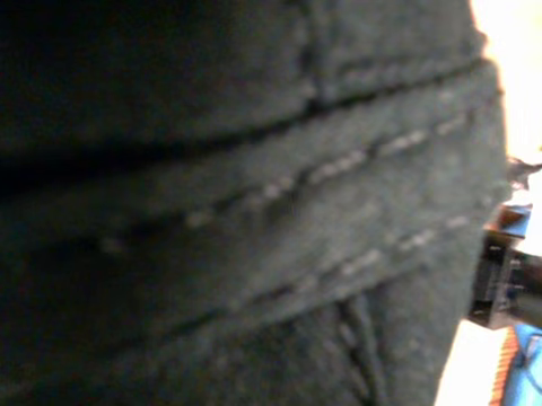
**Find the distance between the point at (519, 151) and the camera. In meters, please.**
Roughly 0.369 metres.

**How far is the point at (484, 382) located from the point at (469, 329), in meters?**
That's roughly 0.084 metres.

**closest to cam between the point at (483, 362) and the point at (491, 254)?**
The point at (491, 254), by the look of it.

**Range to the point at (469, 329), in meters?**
Roughly 0.393 metres.

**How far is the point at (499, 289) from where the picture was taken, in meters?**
0.236 metres from the camera.

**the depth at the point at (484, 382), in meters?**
It's about 0.417 metres away.

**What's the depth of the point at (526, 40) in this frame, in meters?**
Somewhere near 0.344 metres.

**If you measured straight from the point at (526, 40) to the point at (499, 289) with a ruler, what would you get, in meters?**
My estimate is 0.262 metres.

